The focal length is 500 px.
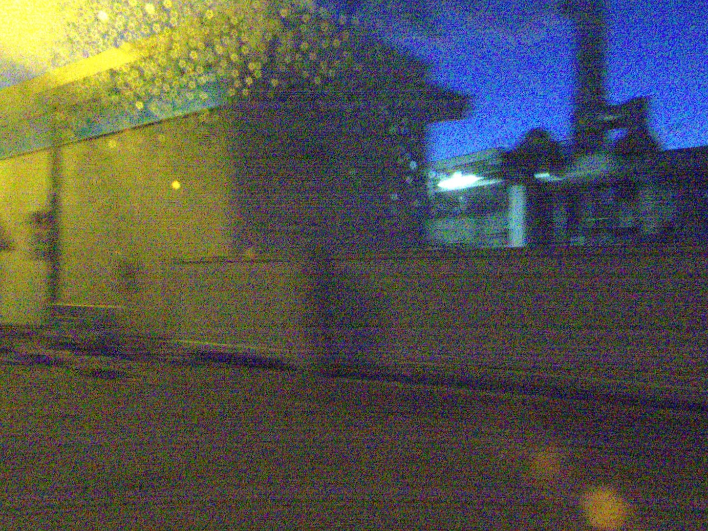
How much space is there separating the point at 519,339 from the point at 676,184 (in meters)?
18.5

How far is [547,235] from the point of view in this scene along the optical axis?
26.2 meters

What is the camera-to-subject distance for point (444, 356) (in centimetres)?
792

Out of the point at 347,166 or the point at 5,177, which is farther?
the point at 5,177

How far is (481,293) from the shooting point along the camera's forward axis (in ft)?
25.3

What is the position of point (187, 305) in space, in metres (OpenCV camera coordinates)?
(-3.55, 0.82, 10.44)

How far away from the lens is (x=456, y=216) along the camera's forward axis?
125 ft

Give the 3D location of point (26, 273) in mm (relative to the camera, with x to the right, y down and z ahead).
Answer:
(-11222, 268, 16397)

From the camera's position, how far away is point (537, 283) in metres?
7.36

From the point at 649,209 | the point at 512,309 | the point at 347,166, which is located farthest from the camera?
the point at 649,209

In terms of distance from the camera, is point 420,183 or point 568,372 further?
point 420,183

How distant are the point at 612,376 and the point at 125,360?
8.31m

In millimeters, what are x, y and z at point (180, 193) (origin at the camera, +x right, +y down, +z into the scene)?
(-4651, -1861, 13162)

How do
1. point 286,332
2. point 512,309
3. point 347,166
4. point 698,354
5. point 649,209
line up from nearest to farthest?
point 698,354 < point 512,309 < point 286,332 < point 347,166 < point 649,209

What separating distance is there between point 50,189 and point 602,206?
24807 millimetres

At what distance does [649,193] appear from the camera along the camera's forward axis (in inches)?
847

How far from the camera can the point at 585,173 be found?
74.8 ft

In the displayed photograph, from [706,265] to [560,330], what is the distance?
5.95 feet

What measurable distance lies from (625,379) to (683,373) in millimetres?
623

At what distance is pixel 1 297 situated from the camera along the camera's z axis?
55.9 ft

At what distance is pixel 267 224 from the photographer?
1189 cm

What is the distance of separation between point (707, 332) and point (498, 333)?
96.2 inches

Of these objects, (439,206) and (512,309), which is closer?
(512,309)
